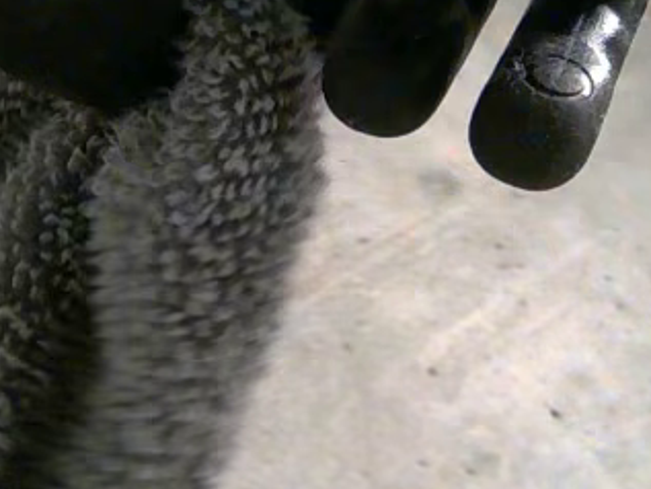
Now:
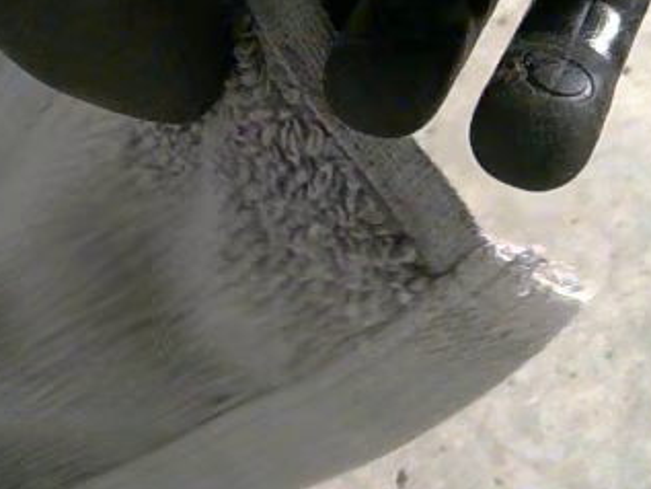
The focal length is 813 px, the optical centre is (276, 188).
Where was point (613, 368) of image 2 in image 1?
out of view
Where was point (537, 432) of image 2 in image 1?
out of view
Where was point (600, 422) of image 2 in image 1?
out of view
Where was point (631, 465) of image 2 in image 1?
out of view
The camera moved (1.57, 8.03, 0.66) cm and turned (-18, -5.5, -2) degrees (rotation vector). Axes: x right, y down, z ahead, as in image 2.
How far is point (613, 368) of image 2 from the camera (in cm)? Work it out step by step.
Match in image 1: out of view, so can't triangulate
Depth ≈ 57.3 cm
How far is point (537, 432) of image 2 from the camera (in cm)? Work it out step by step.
Match in image 1: out of view, so can't triangulate
Depth ≈ 55.0 cm
